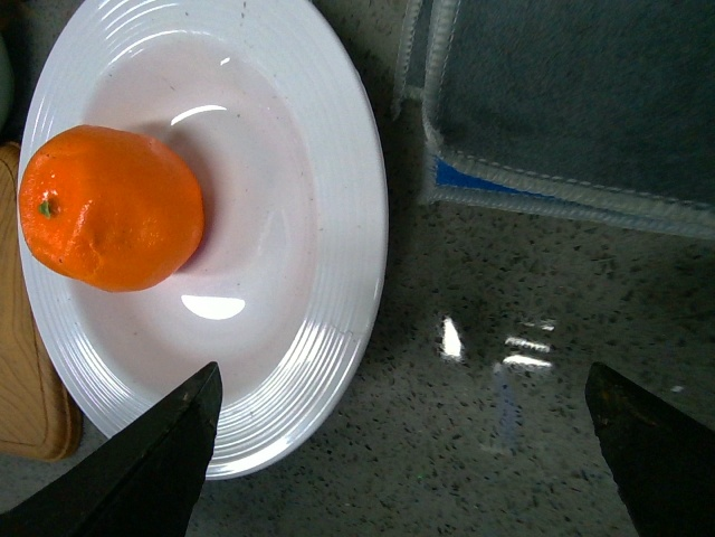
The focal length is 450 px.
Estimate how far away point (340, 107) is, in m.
0.150
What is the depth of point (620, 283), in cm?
14.2
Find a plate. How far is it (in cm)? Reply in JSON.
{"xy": [249, 88], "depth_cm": 18.2}
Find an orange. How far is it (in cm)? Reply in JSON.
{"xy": [110, 201], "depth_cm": 17.0}
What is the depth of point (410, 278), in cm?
17.6
